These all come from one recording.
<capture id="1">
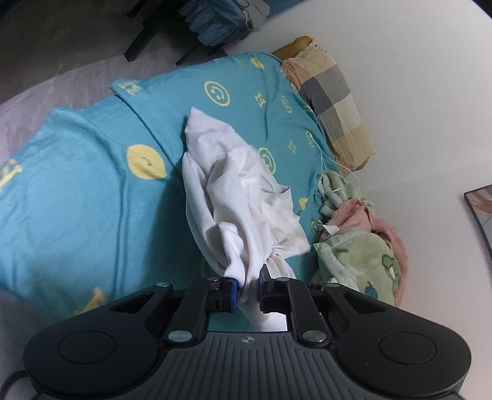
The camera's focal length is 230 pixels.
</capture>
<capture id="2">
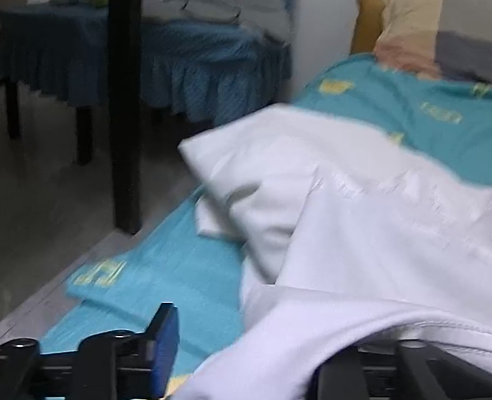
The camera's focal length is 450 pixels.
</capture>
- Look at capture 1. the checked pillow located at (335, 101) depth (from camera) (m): 0.985
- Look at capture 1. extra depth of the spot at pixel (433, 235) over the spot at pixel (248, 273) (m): 0.789
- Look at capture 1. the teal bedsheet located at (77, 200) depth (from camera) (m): 0.209
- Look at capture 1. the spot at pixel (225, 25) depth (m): 0.750
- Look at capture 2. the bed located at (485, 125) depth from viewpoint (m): 0.728
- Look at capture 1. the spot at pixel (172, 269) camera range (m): 0.298
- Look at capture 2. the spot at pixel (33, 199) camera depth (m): 1.133
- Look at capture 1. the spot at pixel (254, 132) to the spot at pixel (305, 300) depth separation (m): 0.479
